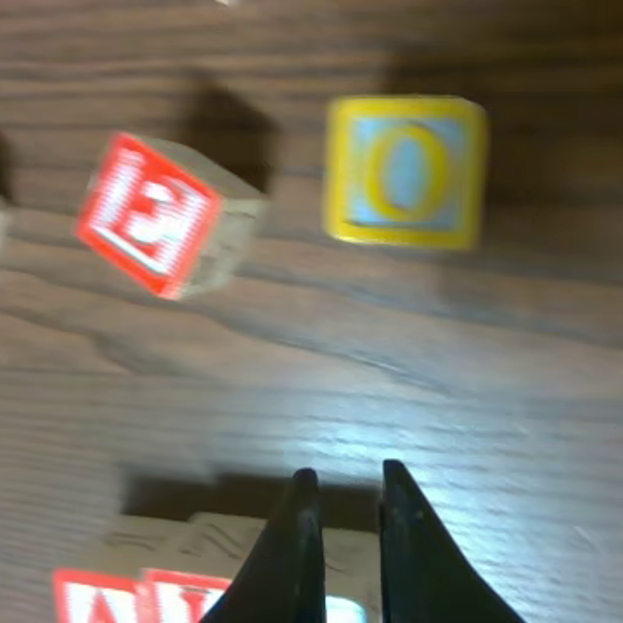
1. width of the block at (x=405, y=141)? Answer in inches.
About 1.3 in, judging by the image.
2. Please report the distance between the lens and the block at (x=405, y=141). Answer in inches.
That's 4.5 in.
